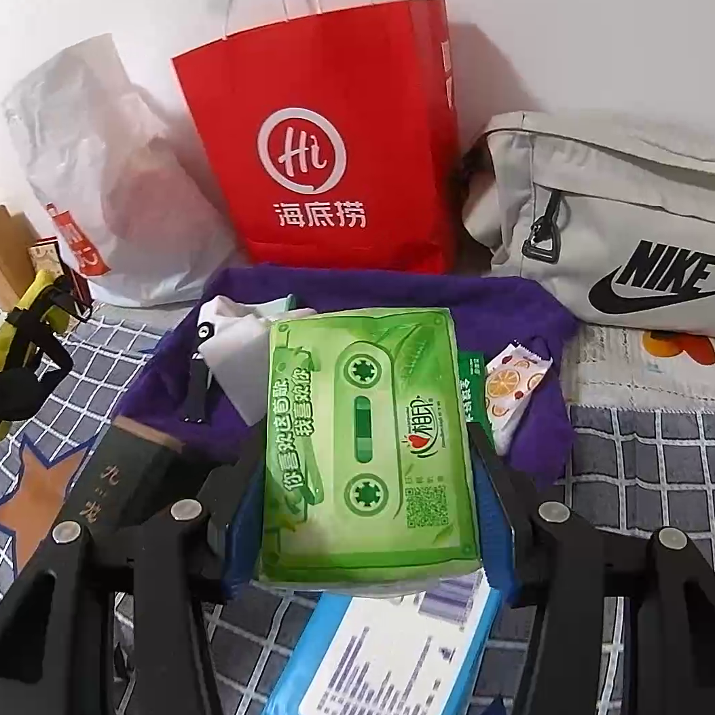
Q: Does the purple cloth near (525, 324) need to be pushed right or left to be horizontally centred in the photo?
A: left
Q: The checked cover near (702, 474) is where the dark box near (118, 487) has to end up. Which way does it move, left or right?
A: right
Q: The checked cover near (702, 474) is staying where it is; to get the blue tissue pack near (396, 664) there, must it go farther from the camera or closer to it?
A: farther
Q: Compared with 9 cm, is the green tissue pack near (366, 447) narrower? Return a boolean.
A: true
